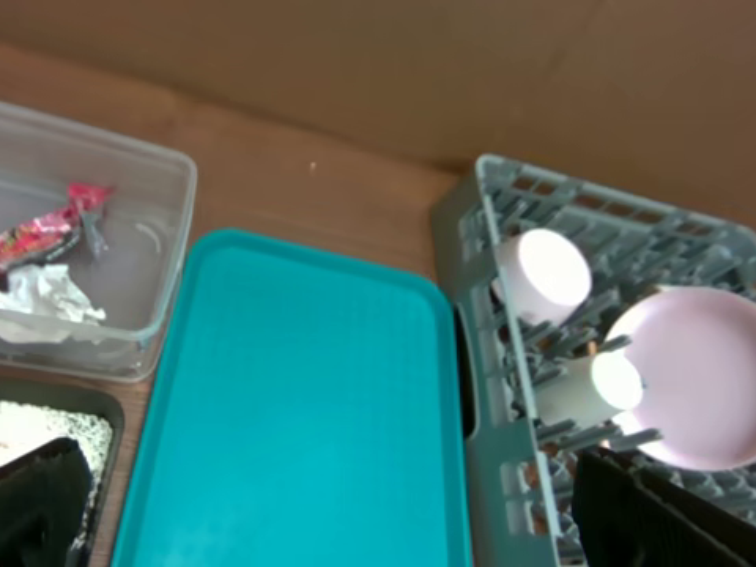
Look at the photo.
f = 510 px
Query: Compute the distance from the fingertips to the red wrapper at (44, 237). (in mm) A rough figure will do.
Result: 440
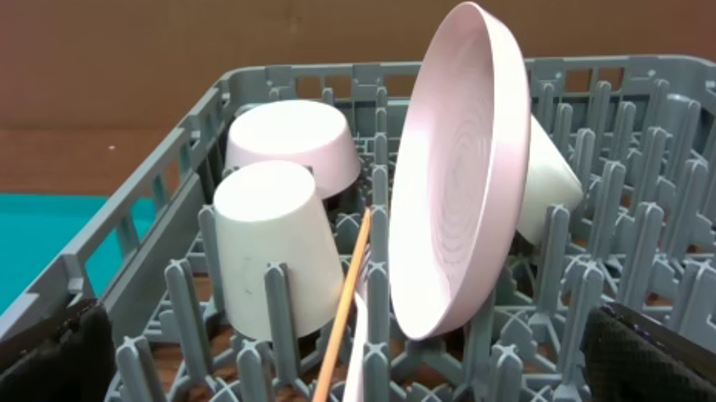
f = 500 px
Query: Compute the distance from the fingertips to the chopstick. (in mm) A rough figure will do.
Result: 177
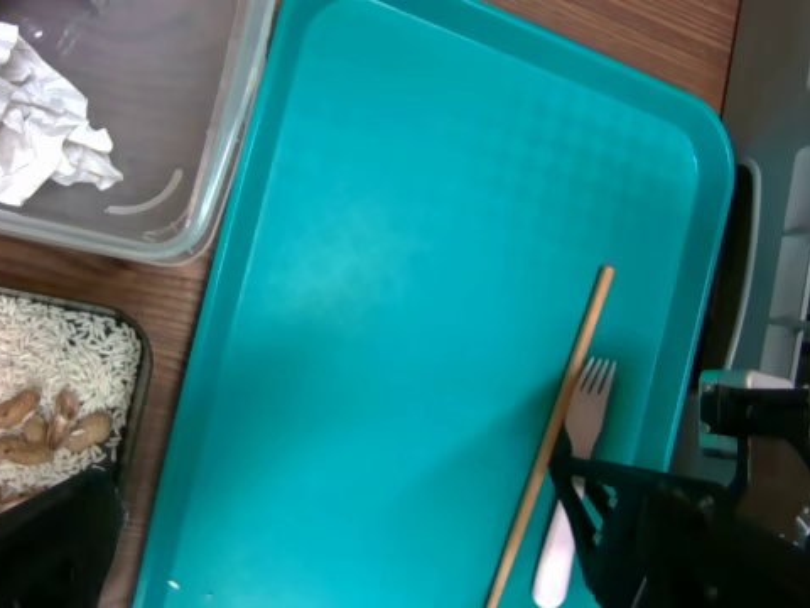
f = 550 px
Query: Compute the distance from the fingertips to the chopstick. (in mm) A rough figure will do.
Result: 294
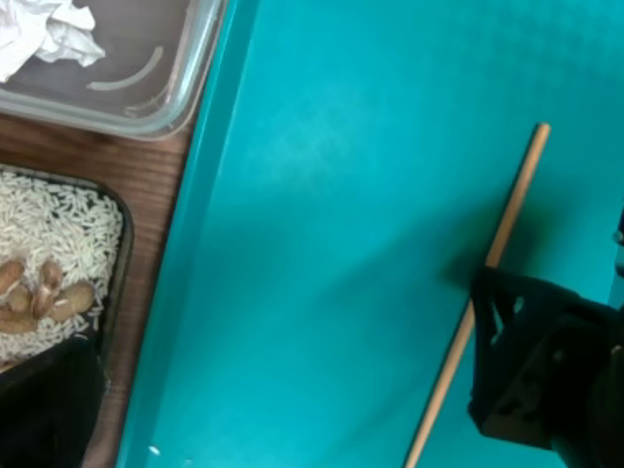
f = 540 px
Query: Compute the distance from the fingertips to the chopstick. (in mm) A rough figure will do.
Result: 269
